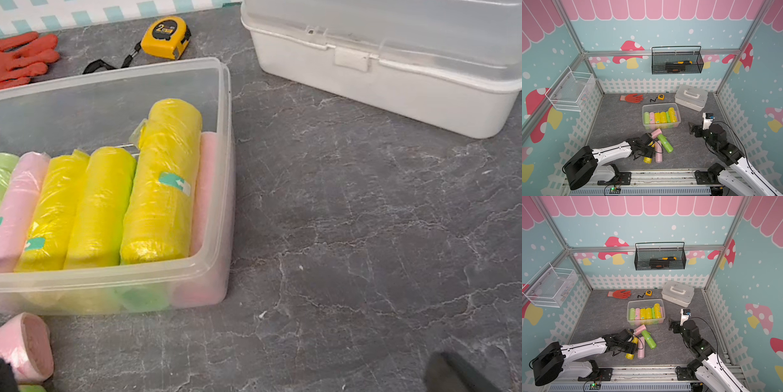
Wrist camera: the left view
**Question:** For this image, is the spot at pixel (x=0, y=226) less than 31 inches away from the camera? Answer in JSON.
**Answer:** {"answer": true}

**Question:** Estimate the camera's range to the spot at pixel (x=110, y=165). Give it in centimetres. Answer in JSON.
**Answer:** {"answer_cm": 38.4}

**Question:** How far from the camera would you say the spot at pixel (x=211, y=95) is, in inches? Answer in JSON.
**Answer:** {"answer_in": 16.0}

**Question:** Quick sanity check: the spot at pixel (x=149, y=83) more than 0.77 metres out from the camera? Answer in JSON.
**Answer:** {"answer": false}

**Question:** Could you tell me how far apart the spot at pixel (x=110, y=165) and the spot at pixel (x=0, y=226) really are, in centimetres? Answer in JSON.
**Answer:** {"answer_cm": 11.8}

